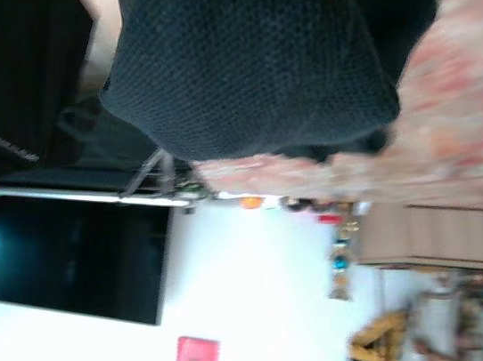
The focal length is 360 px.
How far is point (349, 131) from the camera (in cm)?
10.0
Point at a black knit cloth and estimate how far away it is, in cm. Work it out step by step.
Location: (248, 58)
Opposite edges: (117, 53), (375, 53)
Size in pixels = 375 - 117 = 258 px
True size ≈ 6.2 cm
Depth = focal length * true size / size in pixels = 360 * 6.2 / 258 = 8.7 cm
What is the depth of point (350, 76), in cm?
8.5
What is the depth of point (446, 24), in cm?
25.6
